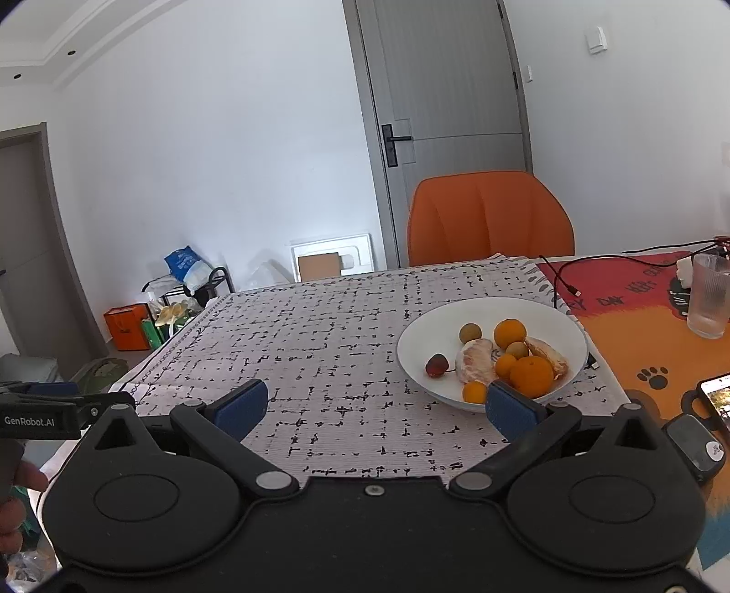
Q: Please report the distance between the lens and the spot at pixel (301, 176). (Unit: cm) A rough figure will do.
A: The spot at pixel (301, 176) sits about 177 cm away.
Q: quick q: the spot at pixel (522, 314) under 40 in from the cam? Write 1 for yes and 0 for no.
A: 1
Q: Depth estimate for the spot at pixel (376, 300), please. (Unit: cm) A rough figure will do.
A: That's 56 cm.
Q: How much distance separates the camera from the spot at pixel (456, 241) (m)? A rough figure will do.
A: About 0.88 m.
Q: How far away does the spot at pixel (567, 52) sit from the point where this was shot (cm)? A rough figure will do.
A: Roughly 90 cm.
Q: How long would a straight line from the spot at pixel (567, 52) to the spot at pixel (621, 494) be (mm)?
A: Straight line: 1495 mm.
